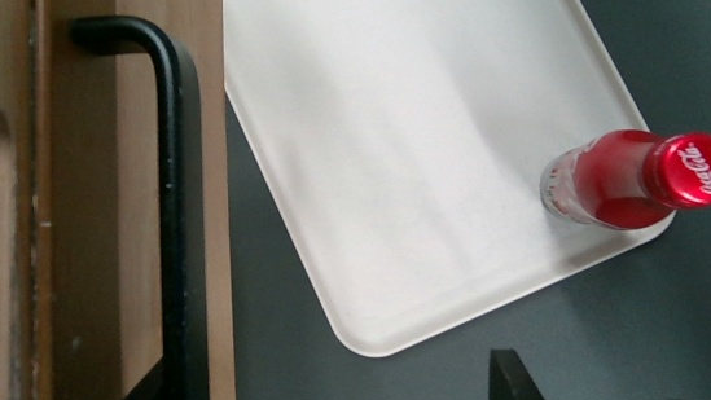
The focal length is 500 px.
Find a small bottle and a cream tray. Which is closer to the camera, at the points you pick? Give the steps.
Small bottle: at (628, 179), depth ≈ 21.6 cm
Cream tray: at (390, 109), depth ≈ 38.7 cm
Comparison: 21.6 < 38.7
Closer to the camera: small bottle
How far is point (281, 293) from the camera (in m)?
0.399
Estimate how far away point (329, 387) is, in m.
0.392
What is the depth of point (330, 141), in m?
0.393
